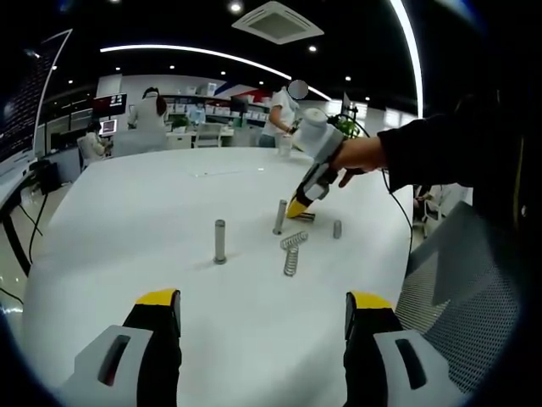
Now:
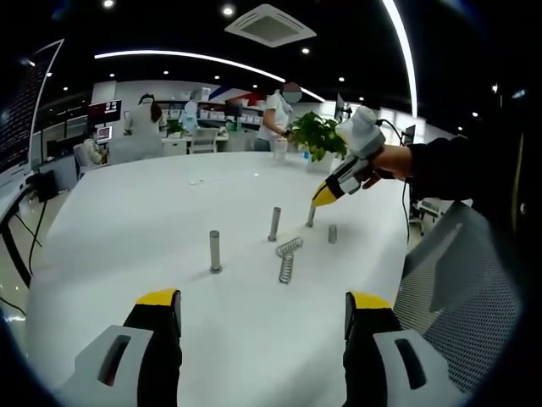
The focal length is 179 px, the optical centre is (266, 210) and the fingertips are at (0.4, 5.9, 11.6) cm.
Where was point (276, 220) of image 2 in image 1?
[282, 212]
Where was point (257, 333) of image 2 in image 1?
[259, 327]
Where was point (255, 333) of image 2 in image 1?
[258, 327]
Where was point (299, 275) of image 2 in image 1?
[303, 269]
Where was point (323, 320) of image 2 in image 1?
[324, 317]
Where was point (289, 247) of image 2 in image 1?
[294, 240]
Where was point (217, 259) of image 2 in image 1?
[221, 250]
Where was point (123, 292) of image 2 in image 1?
[124, 285]
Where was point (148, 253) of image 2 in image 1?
[151, 243]
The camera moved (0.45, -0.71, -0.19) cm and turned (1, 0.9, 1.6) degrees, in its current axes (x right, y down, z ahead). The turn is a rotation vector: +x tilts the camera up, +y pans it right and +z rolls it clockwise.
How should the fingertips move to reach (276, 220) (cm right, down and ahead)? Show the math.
Match in image 1: (282, 212)
Lens distortion: small
With the camera's turn undone = (282, 212) rotated by (-1, -0.9, -1.6) degrees = (279, 215)
Shift in y = 215 - 220 = -5 px, too small to triangulate
Estimated depth: about 28.5 cm
Right of the camera = (x - centre x) * depth / focal length = (276 - 266) * 28.5 / 179 = 1.6 cm
Down from the camera = (y - centre y) * depth / focal length = (220 - 210) * 28.5 / 179 = 1.6 cm
Offset = (right, down, depth) - fingertips = (1.6, 1.6, 28.5) - (0.4, 5.9, 11.6) = (1.2, -4.3, 16.9) cm
Between the fingers? no
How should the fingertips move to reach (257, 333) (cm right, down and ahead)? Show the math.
Match in image 1: (259, 327)
Lens distortion: too large to triangulate
Estimated depth: about 14.7 cm
Right of the camera: about -1.0 cm
Down from the camera: about 12.2 cm
Offset = (right, down, depth) - fingertips = (-1.0, 12.2, 14.7) - (0.4, 5.9, 11.6) = (-1.4, 6.3, 3.1) cm
Between the fingers? no
